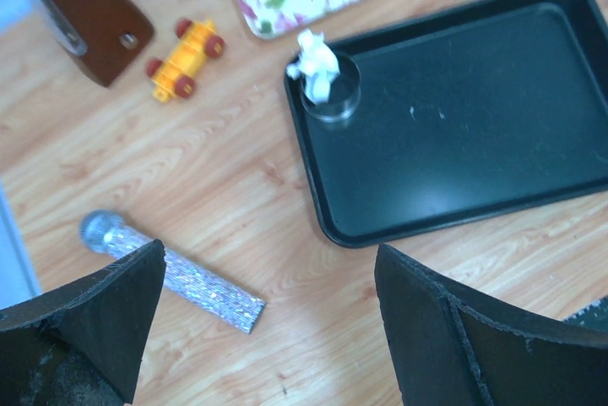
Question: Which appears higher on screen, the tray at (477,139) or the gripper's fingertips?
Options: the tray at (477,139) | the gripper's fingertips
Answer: the tray at (477,139)

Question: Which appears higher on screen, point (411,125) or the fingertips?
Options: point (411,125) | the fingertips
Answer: point (411,125)

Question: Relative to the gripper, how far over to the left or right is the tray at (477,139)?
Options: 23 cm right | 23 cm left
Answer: 23 cm right

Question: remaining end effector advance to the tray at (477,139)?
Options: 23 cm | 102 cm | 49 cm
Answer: 23 cm

